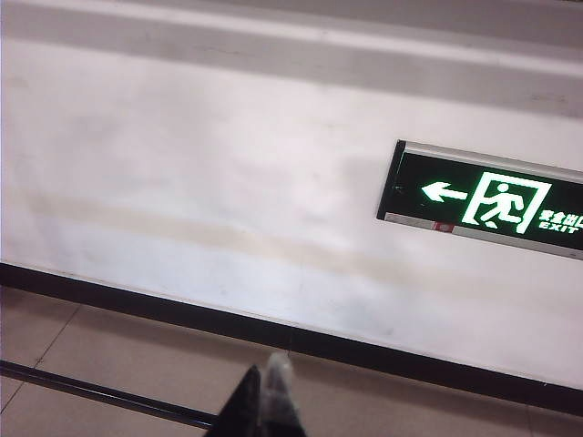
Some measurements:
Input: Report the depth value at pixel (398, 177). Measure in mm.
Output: 654 mm
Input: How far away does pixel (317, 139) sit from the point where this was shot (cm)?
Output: 64.6 cm
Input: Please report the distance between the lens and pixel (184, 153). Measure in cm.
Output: 71.1 cm
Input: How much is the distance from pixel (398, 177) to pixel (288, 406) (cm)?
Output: 60.4 cm
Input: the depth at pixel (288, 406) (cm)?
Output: 8.1 cm
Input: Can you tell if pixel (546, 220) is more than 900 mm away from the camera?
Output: no
